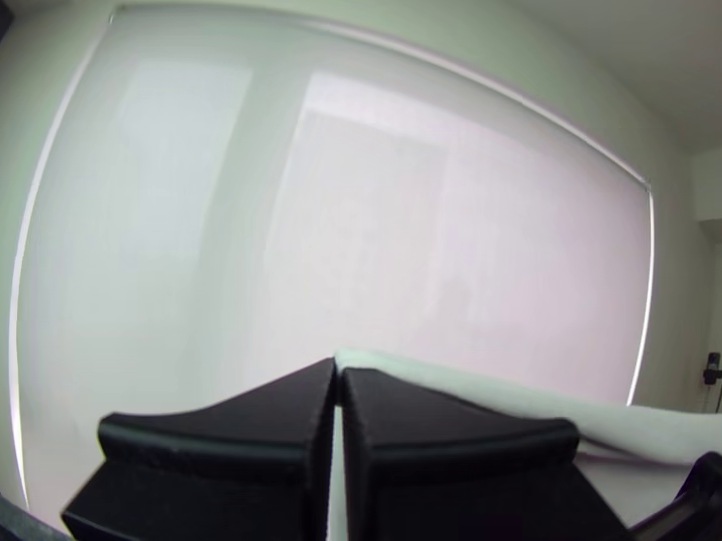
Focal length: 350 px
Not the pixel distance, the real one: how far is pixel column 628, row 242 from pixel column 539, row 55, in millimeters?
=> around 653 millimeters
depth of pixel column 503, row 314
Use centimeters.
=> around 75.7 centimeters
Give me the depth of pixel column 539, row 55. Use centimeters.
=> around 82.6 centimeters
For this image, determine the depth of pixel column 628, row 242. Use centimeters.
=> around 87.0 centimeters
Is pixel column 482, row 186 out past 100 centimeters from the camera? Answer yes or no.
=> no
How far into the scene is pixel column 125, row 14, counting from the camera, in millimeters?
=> around 594 millimeters
